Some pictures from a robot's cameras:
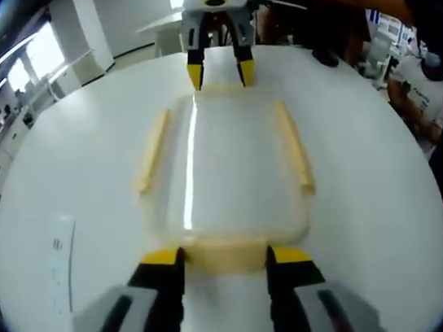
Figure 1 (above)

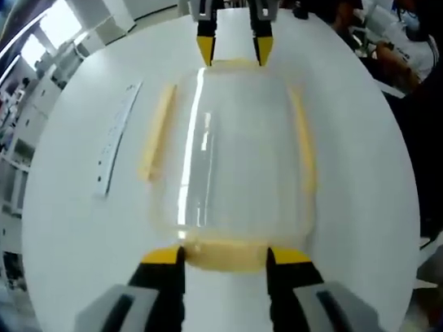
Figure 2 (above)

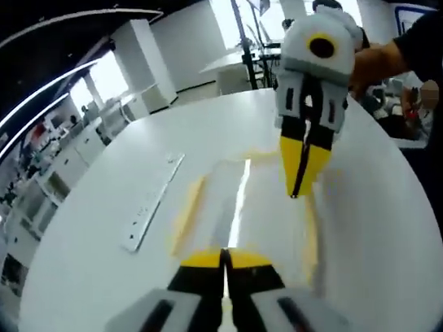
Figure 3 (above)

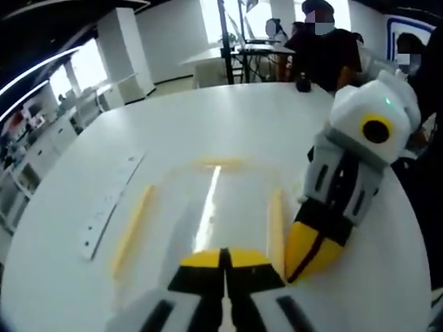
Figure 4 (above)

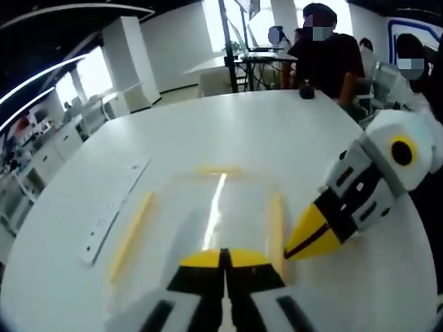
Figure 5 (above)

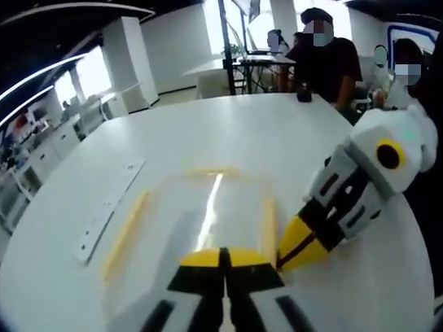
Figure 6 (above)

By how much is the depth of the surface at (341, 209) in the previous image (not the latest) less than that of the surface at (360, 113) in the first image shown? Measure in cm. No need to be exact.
8
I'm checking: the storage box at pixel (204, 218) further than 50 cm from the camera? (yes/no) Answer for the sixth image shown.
No.
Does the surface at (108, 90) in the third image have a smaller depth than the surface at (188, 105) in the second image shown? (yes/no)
No.
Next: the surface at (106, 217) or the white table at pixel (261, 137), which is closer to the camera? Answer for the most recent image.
surface at (106, 217)
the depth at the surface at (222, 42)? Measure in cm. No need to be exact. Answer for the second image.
36
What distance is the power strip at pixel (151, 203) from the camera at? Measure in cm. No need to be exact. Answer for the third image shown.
36
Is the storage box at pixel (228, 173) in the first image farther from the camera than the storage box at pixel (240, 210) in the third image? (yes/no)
No.
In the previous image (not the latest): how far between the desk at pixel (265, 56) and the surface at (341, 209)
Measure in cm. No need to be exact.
79
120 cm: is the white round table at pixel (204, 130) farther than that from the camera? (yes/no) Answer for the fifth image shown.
No.
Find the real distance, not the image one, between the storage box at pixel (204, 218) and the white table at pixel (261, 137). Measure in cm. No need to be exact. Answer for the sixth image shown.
25
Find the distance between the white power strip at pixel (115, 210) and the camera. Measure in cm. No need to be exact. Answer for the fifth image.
29
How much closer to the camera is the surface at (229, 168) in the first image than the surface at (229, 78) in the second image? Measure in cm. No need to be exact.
13
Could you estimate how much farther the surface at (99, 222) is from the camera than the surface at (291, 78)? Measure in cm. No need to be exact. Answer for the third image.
20
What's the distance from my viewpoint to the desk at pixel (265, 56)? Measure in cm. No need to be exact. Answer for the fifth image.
67
